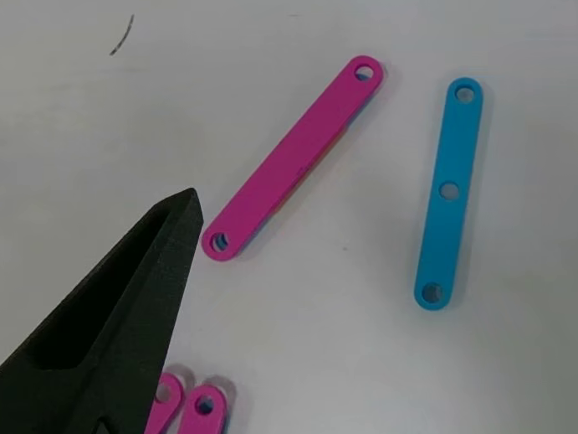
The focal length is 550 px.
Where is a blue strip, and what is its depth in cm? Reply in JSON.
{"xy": [448, 198], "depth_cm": 26.7}
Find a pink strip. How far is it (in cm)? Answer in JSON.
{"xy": [314, 133], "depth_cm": 27.3}
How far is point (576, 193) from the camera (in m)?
0.264
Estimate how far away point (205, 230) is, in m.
0.271
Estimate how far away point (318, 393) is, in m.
0.261
